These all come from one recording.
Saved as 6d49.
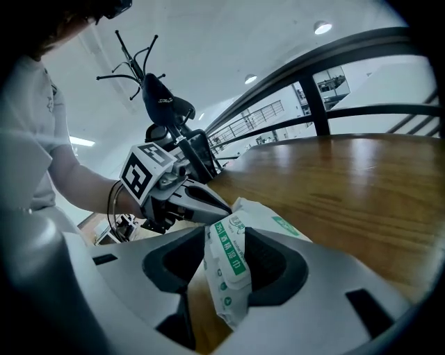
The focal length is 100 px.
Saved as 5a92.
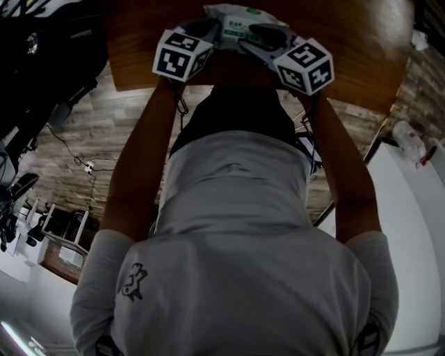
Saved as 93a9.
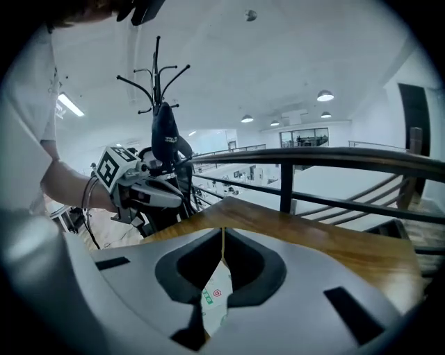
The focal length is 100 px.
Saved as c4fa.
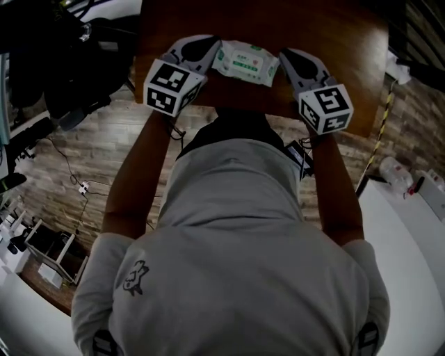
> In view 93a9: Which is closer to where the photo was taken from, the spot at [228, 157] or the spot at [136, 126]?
spot at [228, 157]
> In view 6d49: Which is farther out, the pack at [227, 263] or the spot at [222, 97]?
spot at [222, 97]
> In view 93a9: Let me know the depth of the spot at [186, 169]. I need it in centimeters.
83.7
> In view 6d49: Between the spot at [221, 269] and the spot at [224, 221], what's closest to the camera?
spot at [221, 269]
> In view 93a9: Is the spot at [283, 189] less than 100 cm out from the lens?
Yep
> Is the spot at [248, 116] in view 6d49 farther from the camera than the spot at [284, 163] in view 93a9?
Yep
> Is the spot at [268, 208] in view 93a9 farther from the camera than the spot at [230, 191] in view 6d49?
Yep
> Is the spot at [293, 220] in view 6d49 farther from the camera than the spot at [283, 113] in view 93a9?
Nope
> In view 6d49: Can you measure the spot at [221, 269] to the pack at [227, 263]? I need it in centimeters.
0.9
